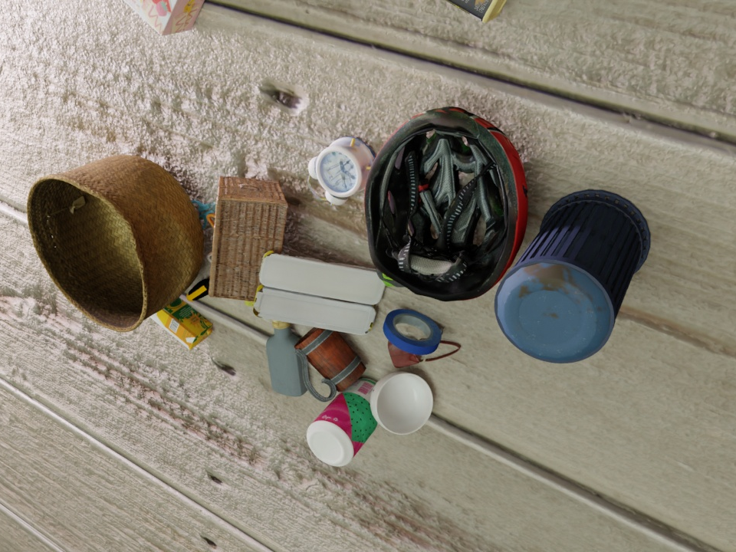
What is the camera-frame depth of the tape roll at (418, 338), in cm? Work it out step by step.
Edges: (384, 320), (439, 344)
Physical size parallel to the image plane ≈ 9.6 cm
Size in pixels = √((439 - 384)² + (344 - 320)²) = 60 px
Focal length ≈ 700 px
Distance = focal length · physical size / size in pixels = 700 · 9.6 / 60 = 112.0 cm
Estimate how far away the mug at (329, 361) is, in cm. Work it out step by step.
Edges: (302, 336), (345, 389)
Physical size parallel to the image plane ≈ 11.8 cm
Size in pixels = √((345 - 302)² + (389 - 336)²) = 68 px
Distance = focal length · physical size / size in pixels = 700 · 11.8 / 68 = 121.5 cm
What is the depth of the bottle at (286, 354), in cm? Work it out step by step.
Edges: (280, 322), (289, 396)
Physical size parallel to the image plane ≈ 14.0 cm
Size in pixels = √((289 - 280)² + (396 - 322)²) = 75 px
Distance = focal length · physical size / size in pixels = 700 · 14.0 / 75 = 130.7 cm
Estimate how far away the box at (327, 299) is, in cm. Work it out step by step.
Edges: (258, 275), (382, 296)
Physical size parallel to the image plane ≈ 20.9 cm
Size in pixels = √((382 - 258)² + (296 - 275)²) = 126 px
Distance = focal length · physical size / size in pixels = 700 · 20.9 / 126 = 116.1 cm
